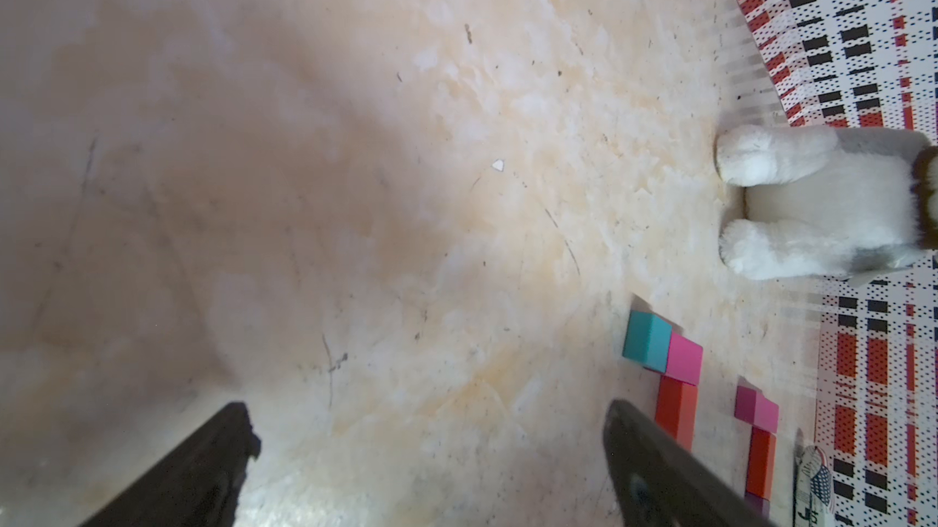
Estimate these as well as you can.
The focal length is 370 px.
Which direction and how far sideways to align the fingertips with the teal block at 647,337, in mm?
My estimate is 143mm right.
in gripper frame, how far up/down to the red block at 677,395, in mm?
It's 139mm down.
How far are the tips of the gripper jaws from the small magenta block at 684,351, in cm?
It measures 25.4cm.
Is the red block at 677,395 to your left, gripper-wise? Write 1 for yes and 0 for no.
0
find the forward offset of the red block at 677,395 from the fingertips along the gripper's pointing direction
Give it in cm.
11.7cm.
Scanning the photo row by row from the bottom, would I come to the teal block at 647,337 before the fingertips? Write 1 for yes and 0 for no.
0.
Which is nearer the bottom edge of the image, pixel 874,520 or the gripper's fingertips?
Pixel 874,520 is nearer the bottom of the image than the gripper's fingertips.
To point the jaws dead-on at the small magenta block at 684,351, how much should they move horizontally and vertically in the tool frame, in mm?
Move 186mm right and 113mm down.
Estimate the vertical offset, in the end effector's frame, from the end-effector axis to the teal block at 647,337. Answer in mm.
It's 85mm down in the gripper's frame.
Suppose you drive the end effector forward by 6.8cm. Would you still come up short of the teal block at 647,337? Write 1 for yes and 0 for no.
1
